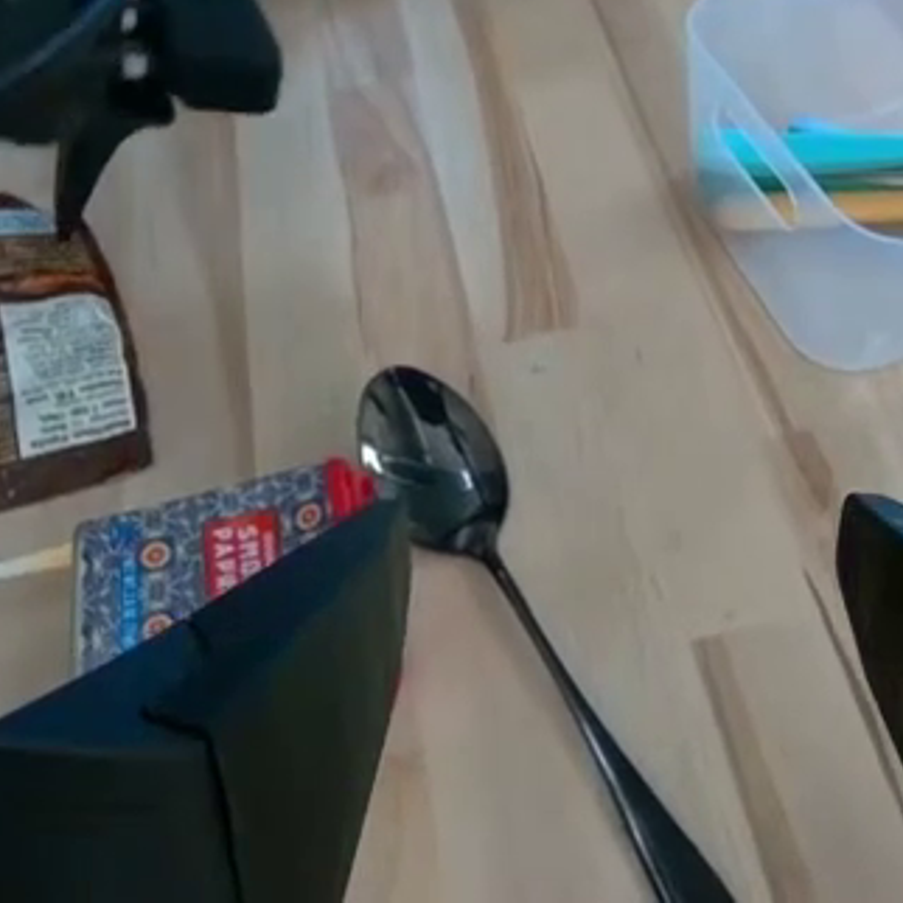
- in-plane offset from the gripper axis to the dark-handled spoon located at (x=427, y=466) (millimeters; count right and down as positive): (-54, 73)
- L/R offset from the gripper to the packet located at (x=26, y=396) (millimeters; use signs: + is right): -204
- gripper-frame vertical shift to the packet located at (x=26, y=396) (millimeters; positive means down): 62
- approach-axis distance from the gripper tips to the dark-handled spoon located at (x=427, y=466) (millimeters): 178
